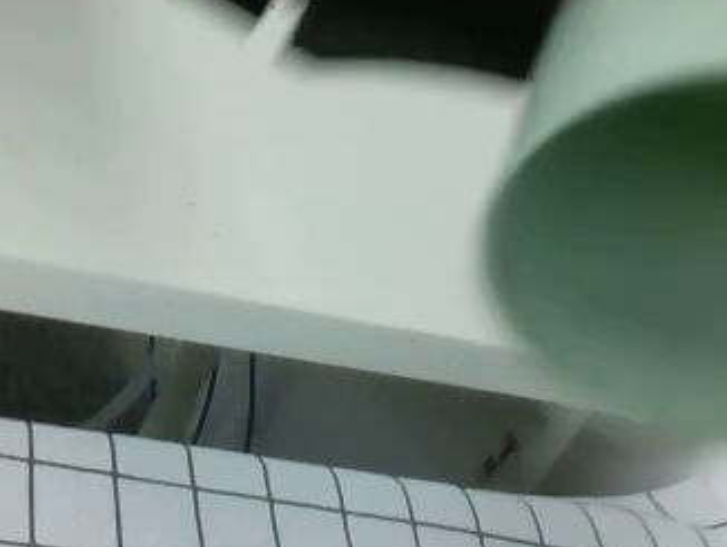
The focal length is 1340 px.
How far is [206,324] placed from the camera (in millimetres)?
710

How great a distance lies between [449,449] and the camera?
0.872 meters

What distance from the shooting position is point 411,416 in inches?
33.76

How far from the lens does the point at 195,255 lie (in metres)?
0.717

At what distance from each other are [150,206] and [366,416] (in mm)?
213

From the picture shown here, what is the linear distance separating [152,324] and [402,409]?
0.214 metres

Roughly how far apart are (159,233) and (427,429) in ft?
0.793

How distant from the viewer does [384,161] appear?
88.0 cm

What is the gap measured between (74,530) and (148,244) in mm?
167

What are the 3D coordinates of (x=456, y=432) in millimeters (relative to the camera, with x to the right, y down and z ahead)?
(59, 102, 868)

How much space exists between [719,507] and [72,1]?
1.667 feet

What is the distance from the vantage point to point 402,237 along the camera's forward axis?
0.821 meters

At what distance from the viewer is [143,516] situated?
0.631 m

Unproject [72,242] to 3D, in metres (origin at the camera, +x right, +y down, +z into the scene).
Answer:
(-0.149, -0.016, 0.680)

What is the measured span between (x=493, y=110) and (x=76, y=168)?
38.2 cm

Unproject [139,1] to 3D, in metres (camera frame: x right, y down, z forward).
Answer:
(-0.150, -0.183, 0.894)

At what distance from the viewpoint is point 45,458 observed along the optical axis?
0.630 m

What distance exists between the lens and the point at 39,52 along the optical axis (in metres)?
0.795

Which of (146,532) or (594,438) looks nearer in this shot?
(146,532)
